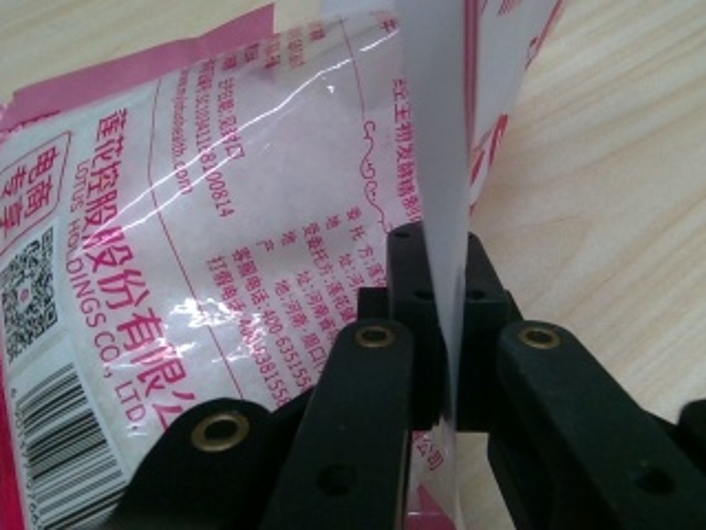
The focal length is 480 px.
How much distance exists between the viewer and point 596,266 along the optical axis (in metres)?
0.12

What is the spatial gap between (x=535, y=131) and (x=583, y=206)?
0.03m

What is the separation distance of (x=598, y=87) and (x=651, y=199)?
1.63 inches

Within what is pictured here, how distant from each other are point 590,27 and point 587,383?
0.466 feet

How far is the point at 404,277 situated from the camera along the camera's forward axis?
0.281ft

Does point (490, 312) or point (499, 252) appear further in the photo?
point (499, 252)

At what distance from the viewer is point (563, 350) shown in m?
0.07

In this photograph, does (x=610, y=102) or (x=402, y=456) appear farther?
(x=610, y=102)

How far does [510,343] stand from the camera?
0.07 meters

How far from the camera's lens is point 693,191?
128 mm

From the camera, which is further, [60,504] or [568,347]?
[60,504]

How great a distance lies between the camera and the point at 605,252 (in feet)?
0.41

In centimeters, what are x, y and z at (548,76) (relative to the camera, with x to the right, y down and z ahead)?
(6.3, -6.1, 14.8)

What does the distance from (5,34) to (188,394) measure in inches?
6.58

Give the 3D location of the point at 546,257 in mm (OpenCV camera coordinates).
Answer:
(53, -2, 127)

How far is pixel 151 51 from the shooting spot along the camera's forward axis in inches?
6.32

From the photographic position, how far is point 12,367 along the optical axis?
0.343 feet
